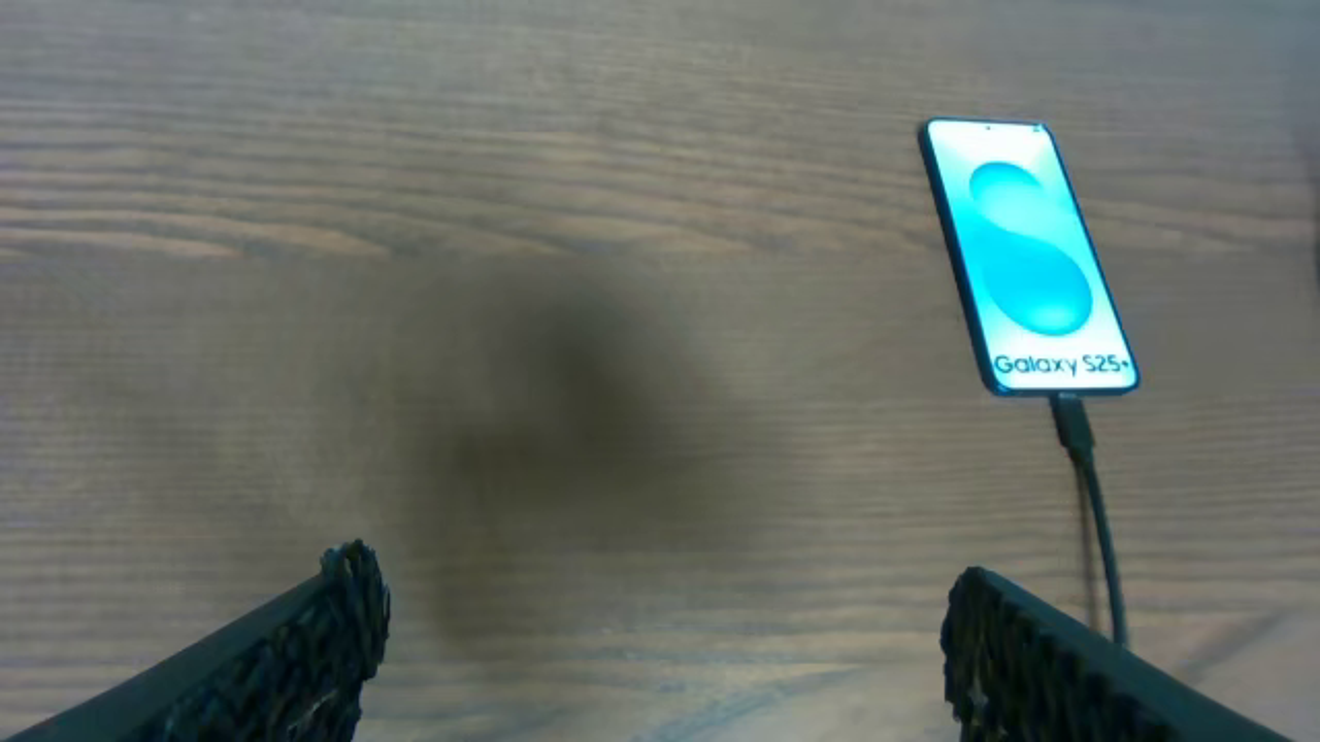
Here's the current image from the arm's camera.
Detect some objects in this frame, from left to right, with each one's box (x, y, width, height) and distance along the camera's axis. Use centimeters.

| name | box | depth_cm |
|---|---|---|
| smartphone | [920, 117, 221, 279] | 31.1 |
| black charging cable | [1050, 394, 78, 253] | 29.6 |

